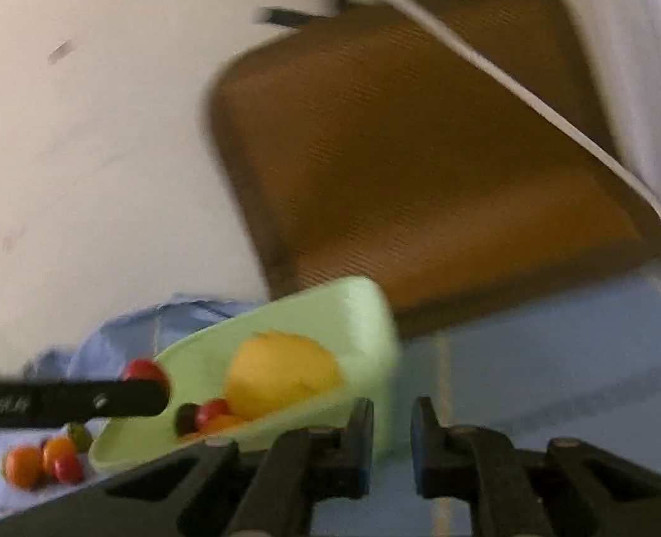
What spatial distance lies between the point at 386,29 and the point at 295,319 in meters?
0.268

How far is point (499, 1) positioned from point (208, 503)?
1.479 ft

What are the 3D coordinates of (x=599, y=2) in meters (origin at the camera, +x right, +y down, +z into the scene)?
(0.258, -0.275, 0.358)

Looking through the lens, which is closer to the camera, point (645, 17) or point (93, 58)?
point (645, 17)

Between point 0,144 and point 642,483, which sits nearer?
point 642,483

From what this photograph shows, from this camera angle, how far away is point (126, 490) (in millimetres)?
71

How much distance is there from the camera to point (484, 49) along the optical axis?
0.382m

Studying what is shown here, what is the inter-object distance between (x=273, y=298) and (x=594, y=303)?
31.6cm

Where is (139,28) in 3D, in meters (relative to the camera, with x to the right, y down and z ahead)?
(-0.214, -0.260, 0.432)

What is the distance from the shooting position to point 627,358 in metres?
0.210

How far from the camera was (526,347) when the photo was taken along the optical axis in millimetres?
263

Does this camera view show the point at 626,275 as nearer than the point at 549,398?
No

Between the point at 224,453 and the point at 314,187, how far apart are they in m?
0.372

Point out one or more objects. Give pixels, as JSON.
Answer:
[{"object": "bowl", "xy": [362, 303]}, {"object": "tomato", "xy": [145, 371]}]

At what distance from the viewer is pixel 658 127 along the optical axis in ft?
1.186

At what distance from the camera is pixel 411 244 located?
1.468 ft

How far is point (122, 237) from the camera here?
0.509m

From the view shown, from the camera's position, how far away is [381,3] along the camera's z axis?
15.03 inches
